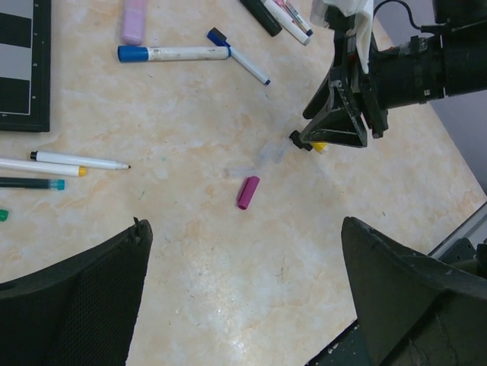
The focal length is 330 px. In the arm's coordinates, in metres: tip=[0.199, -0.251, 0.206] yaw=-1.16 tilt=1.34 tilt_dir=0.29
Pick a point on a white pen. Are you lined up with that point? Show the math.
White pen: at (45, 156)
Where the gripper would land if it went straight down: (157, 284)
Gap right in the image ≈ -0.115 m
Gap up in the image ≈ 0.100 m
Image right, in the arm's axes = (cos(yaw), sin(yaw)) = (cos(-1.16), sin(-1.16)) = (0.399, -0.917)
Image up, in the arm's axes = (-sin(yaw), cos(yaw)) = (0.917, 0.399)
Move = gap right * image right + gap up * image up = -0.115 * (0.399, -0.917) + 0.100 * (0.917, 0.399) = (0.046, 0.145) m
Target = tip + move = (0.199, -0.251) + (0.046, 0.145) = (0.245, -0.106) m
Length of the move = sqrt(0.046^2 + 0.145^2) = 0.152 m
Lined up (within 0.02 m)? 0.152 >= 0.02, so no
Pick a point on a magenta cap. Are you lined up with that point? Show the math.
Magenta cap: at (249, 187)
Where the gripper would land if it went straight down: (157, 284)
Gap right in the image ≈ 0.087 m
Gap up in the image ≈ 0.112 m
Image right, in the arm's axes = (cos(yaw), sin(yaw)) = (cos(-1.16), sin(-1.16)) = (0.399, -0.917)
Image up, in the arm's axes = (-sin(yaw), cos(yaw)) = (0.917, 0.399)
Move = gap right * image right + gap up * image up = 0.087 * (0.399, -0.917) + 0.112 * (0.917, 0.399) = (0.137, -0.035) m
Target = tip + move = (0.199, -0.251) + (0.137, -0.035) = (0.336, -0.286) m
Length of the move = sqrt(0.137^2 + (-0.035)^2) = 0.141 m
Lined up (within 0.02 m)? 0.141 >= 0.02, so no
